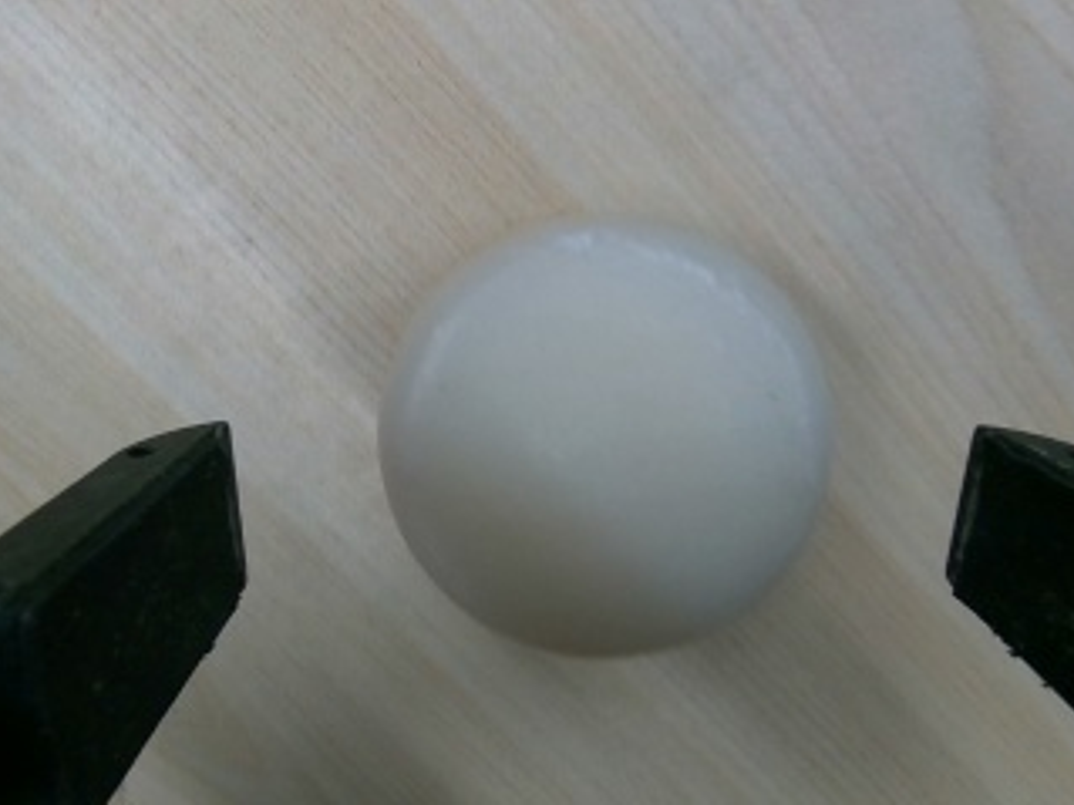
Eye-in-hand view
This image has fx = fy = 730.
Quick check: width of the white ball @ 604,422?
8.3 cm
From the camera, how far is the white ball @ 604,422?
13.4 cm
